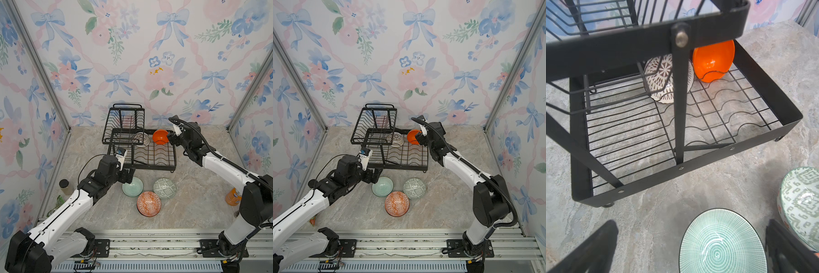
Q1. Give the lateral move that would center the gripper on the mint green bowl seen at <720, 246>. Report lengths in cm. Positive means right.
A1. +4.8

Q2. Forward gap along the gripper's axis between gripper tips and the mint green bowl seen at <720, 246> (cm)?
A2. 8.3

